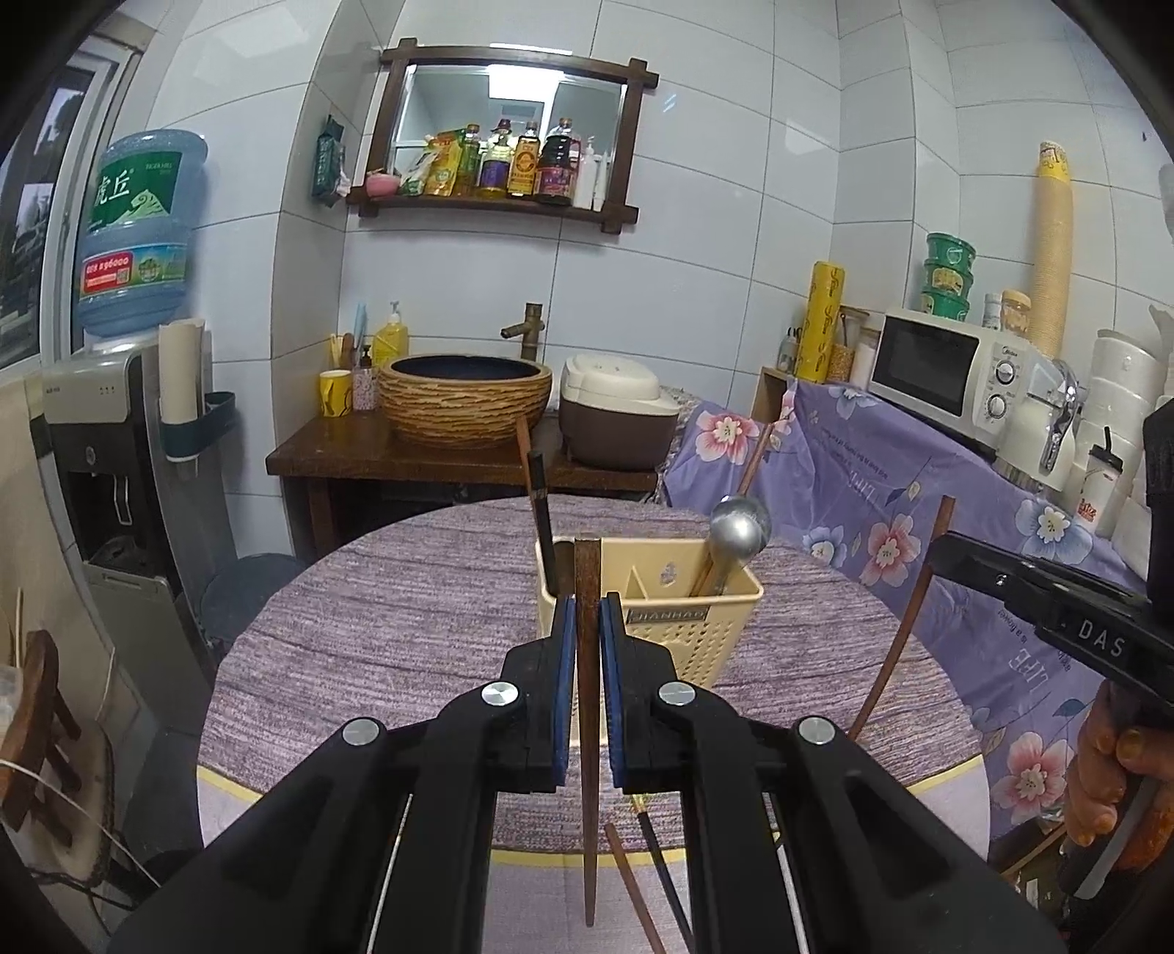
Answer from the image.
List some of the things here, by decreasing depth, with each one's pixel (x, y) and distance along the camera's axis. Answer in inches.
yellow soap bottle: [390, 343], 40.4 in
yellow cup: [335, 387], 37.1 in
round woven sink basin: [471, 401], 31.1 in
brown rice cooker: [615, 413], 31.1 in
beige plastic utensil holder: [653, 579], 12.9 in
metal ladle: [740, 526], 12.0 in

